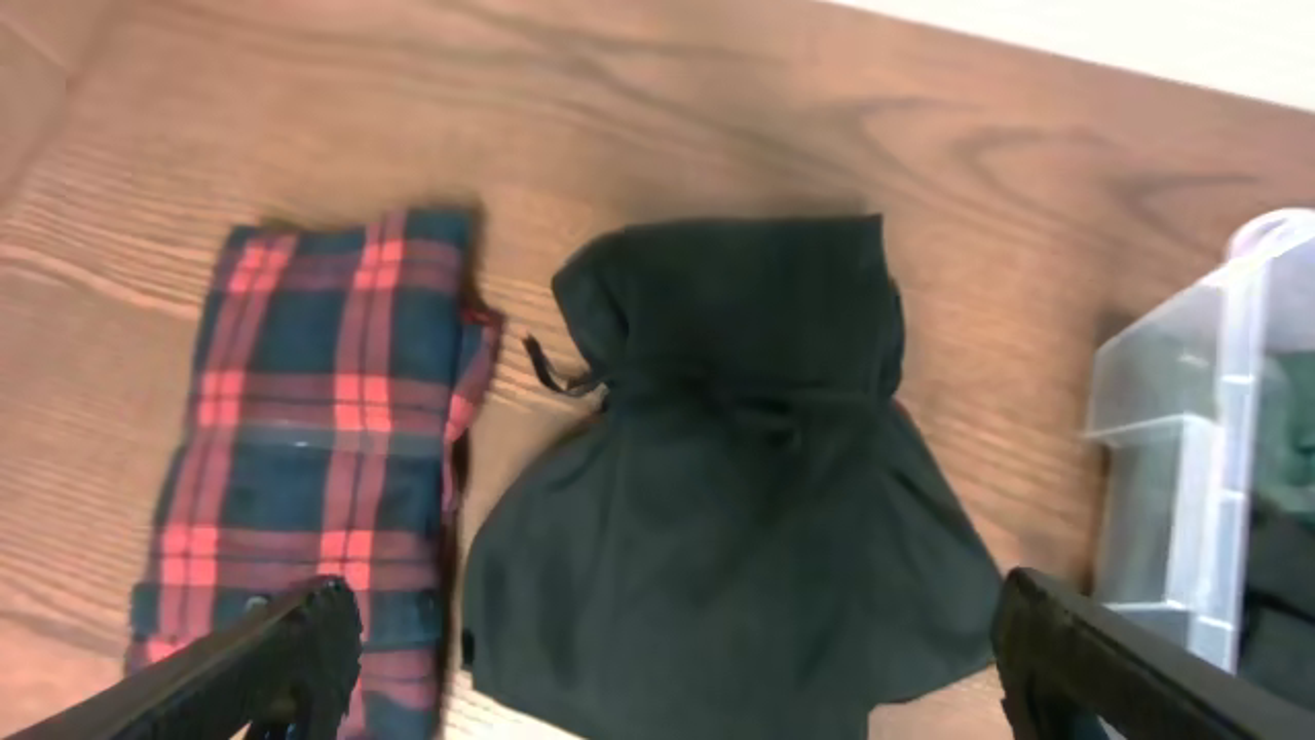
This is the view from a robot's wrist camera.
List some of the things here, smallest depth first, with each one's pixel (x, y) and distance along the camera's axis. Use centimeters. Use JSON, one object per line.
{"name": "clear plastic bin", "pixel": [1178, 397], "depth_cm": 32.1}
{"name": "dark green cloth", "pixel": [750, 537], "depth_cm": 34.3}
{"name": "plaid folded cloth", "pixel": [337, 375], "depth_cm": 35.0}

